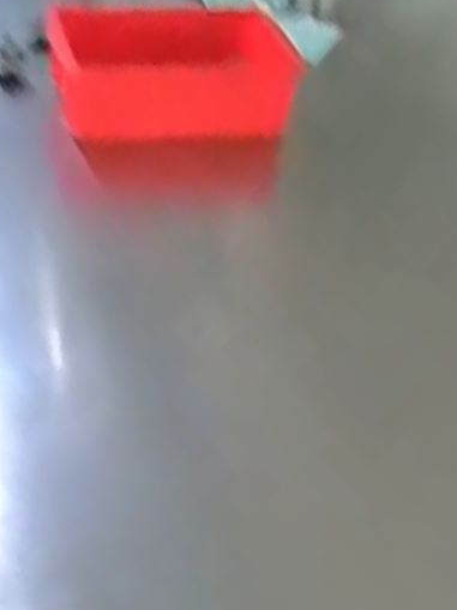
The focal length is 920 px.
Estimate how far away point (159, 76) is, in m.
0.755
